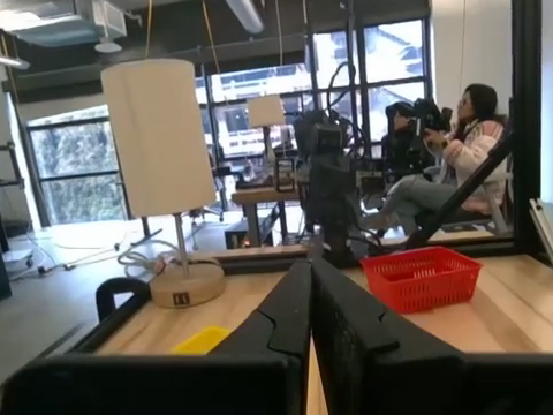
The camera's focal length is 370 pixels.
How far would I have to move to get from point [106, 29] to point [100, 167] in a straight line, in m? 1.672
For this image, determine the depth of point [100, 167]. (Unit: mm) 4802
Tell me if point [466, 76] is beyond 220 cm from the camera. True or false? true
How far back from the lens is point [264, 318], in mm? 70
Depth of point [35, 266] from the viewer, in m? 3.854
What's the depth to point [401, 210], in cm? 224.3
